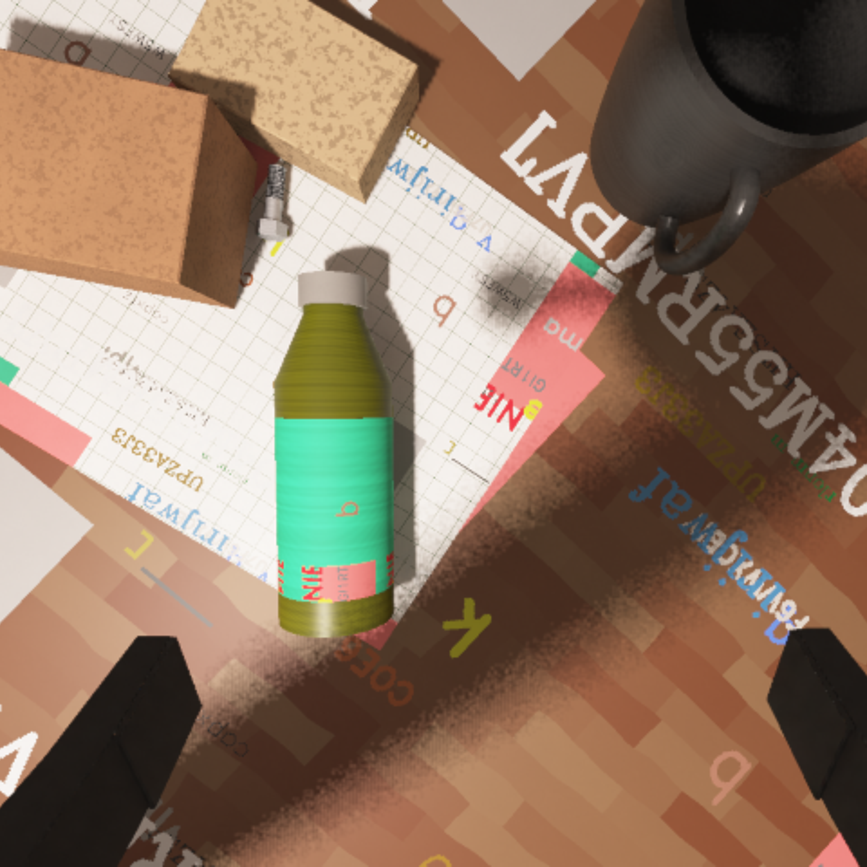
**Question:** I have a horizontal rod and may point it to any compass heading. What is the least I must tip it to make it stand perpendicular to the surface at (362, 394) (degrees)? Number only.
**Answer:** 55

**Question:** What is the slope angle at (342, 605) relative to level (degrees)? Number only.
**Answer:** 13

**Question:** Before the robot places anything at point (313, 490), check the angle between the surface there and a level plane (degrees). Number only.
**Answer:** 12

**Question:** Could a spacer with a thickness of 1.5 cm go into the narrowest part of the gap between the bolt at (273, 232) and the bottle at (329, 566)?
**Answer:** yes

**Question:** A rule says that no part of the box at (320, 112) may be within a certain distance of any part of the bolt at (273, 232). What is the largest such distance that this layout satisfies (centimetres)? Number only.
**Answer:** 0.4

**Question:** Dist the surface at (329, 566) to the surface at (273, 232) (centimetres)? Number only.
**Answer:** 15.4

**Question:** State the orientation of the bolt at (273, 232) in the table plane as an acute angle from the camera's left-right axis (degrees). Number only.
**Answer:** 84

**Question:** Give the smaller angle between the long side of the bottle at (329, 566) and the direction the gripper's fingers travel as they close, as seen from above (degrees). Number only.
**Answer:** 89

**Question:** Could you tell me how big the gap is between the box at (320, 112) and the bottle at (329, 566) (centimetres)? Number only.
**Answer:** 4.0

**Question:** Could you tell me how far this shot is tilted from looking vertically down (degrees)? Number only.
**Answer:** 4

